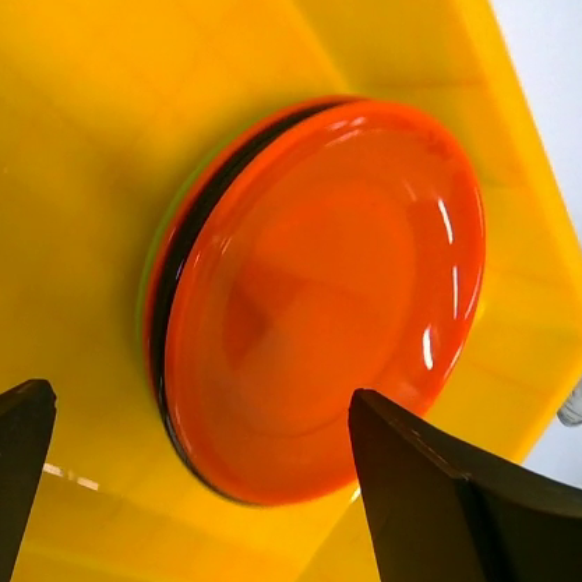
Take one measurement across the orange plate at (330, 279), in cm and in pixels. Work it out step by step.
Real span ≈ 14.1 cm
Edge pixels: (229, 495), (420, 113)
Apparent span = sqrt((420 - 229)^2 + (495 - 113)^2) = 427 px
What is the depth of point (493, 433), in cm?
28.6
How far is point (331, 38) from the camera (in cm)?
19.2
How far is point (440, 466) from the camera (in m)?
0.089
